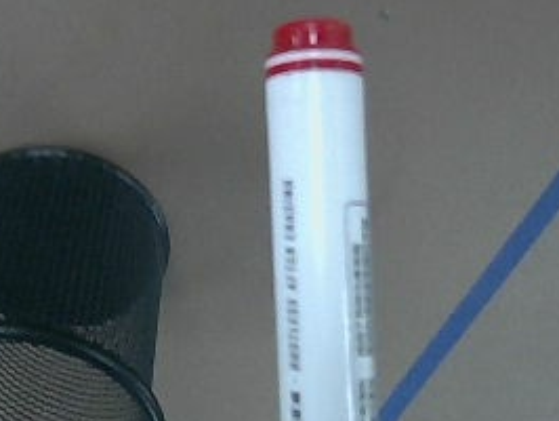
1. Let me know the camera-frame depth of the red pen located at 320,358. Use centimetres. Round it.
13 cm
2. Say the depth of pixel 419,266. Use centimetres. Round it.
37 cm
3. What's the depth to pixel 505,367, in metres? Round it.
0.40 m
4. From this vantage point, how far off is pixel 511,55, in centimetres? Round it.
32 cm
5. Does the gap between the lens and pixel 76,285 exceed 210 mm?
yes
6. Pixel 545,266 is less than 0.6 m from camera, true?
yes
